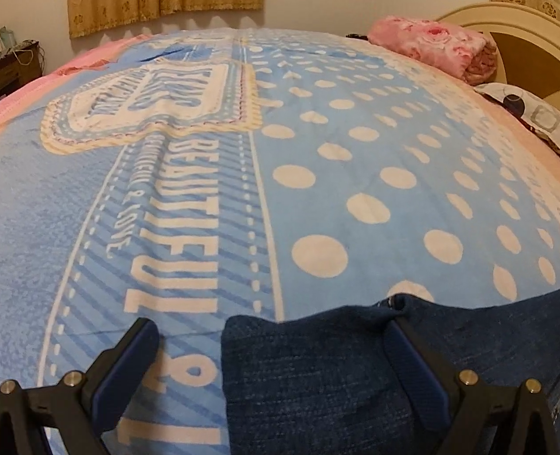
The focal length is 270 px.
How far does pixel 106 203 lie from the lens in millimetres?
162

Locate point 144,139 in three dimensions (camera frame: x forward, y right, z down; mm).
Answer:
(219, -123, -82)

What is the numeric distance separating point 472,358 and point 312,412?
8.6 centimetres

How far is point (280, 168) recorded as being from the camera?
19.9 cm

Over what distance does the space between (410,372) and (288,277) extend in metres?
0.07

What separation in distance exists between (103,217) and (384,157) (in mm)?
226

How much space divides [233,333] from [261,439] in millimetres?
46

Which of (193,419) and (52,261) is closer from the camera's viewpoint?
(193,419)

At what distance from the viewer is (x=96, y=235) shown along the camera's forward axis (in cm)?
14.2

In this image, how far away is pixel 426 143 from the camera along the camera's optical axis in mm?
259

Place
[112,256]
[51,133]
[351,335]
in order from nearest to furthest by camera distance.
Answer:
[351,335], [112,256], [51,133]

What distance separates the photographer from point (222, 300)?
0.405 ft

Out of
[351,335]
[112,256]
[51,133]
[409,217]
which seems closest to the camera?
[351,335]

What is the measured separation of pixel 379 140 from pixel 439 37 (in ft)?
3.46

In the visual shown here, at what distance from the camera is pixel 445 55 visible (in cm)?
75.9

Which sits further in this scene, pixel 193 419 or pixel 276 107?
pixel 276 107

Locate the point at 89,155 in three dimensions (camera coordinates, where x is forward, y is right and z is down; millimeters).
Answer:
(200, -175, -69)

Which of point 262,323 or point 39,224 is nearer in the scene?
point 262,323

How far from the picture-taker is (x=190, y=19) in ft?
4.96

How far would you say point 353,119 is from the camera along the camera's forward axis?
0.27 meters

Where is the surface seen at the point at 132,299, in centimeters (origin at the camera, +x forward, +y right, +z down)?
(11.7, -7.3, 3.5)

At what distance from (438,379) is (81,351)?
0.15m

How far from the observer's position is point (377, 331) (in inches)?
4.18
